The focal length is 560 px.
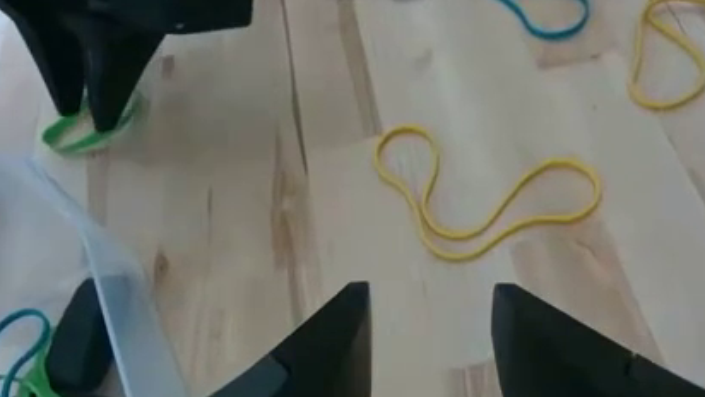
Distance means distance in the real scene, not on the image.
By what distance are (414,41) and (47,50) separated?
0.669 ft

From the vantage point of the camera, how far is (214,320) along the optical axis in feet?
0.88

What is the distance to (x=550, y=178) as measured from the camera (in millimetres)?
258

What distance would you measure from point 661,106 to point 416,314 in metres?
0.16

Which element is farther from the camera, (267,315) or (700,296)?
(267,315)

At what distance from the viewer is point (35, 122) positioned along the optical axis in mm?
374

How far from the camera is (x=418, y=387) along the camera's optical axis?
22.7 centimetres

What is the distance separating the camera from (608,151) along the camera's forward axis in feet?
0.84

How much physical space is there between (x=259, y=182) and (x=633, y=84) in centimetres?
20.0

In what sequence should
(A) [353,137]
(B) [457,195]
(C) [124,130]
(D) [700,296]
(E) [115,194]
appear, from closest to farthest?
(D) [700,296], (B) [457,195], (A) [353,137], (E) [115,194], (C) [124,130]

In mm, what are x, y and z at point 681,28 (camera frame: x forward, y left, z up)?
(281, -173, 89)

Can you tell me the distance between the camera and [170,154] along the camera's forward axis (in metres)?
0.33

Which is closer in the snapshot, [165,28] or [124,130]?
[165,28]

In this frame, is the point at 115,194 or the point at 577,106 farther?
the point at 115,194

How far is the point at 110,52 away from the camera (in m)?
0.29

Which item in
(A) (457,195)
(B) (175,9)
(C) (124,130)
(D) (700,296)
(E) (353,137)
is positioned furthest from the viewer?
(C) (124,130)

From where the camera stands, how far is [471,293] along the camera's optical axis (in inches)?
9.50

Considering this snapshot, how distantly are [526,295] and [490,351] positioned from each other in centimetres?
13.9

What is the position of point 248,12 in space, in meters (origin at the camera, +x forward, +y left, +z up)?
(0.279, 0.051, 0.092)

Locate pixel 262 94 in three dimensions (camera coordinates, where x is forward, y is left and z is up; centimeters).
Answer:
(33.4, 5.3, 6.1)

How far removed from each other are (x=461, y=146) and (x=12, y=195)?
0.27 m

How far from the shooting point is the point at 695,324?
21.1 cm

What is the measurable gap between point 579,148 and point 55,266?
0.28 metres
